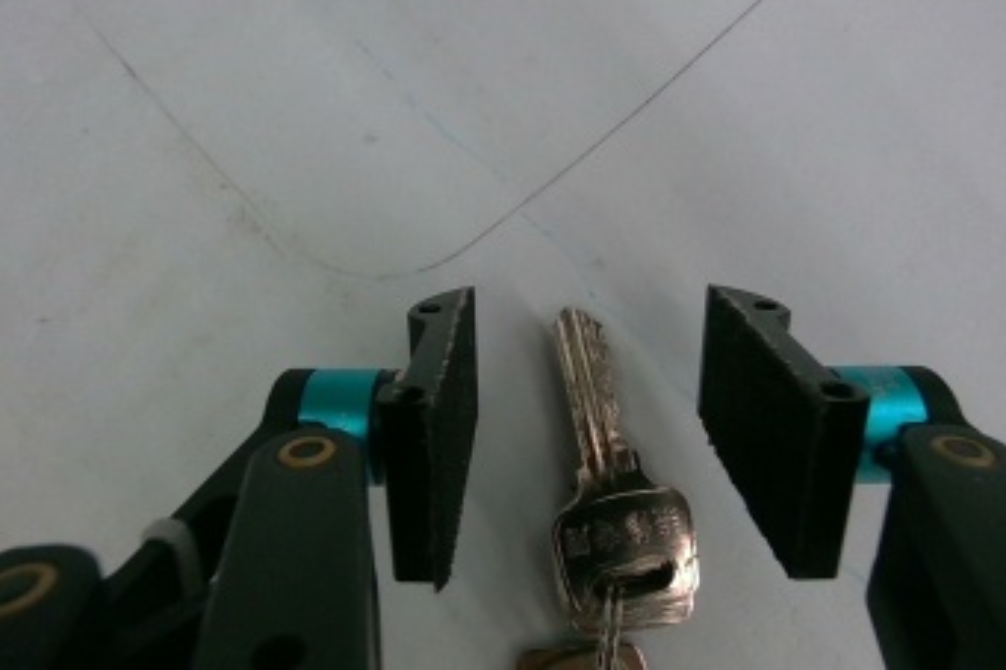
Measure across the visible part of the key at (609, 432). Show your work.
Physical span: about 5.2 cm
Endpoints: (596, 323), (634, 627)
Span in pixels = sqrt((634 - 596)^2 + (627 - 323)^2) = 306 px
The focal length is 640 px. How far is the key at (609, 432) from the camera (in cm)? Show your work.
Depth = focal length * physical span / span in pixels = 640 * 5.2 / 306 = 10.9 cm
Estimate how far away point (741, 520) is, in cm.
11.4
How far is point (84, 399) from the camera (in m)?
0.117
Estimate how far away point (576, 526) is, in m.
0.106
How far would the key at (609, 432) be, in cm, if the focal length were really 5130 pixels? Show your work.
Depth = focal length * physical span / span in pixels = 5130 * 5.2 / 306 = 87.2 cm
